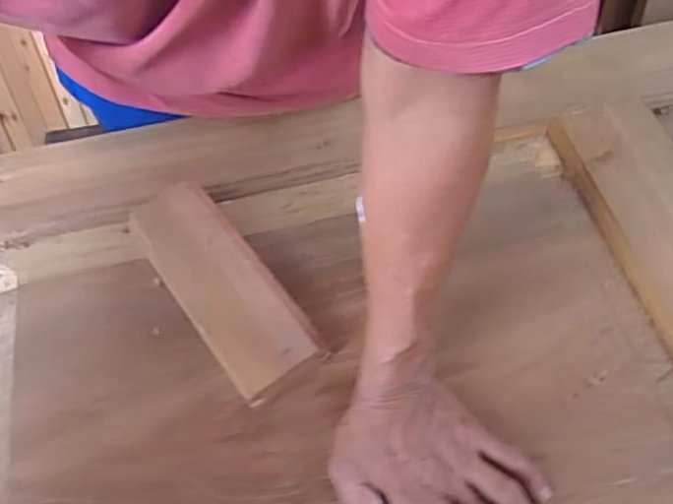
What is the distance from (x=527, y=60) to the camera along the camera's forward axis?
12.79 inches

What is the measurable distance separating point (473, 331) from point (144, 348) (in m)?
0.30

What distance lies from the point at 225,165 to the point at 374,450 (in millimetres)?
352

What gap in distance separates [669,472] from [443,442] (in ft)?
0.59

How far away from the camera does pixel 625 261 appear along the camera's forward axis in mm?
583

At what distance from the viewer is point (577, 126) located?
0.67 metres

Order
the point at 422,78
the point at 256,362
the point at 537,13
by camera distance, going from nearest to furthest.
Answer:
the point at 537,13
the point at 422,78
the point at 256,362

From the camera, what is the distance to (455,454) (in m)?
0.47

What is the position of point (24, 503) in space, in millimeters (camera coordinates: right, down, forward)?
(-242, 195, 489)

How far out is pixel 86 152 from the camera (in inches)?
27.55

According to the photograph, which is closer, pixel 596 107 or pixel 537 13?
pixel 537 13

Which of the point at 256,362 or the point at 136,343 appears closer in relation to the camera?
the point at 256,362

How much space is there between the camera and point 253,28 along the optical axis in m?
0.35

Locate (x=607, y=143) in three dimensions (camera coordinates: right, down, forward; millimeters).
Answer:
(282, -113, 657)

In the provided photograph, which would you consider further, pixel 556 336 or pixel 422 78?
pixel 556 336

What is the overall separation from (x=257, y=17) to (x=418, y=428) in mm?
308

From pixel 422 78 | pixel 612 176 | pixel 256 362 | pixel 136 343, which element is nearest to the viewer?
pixel 422 78

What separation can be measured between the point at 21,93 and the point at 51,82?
6.1cm

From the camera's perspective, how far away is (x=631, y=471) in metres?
0.49

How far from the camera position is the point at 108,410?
534mm

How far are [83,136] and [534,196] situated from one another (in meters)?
0.51

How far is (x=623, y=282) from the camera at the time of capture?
1.887ft

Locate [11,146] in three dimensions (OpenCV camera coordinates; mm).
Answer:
(-646, -210, 1254)
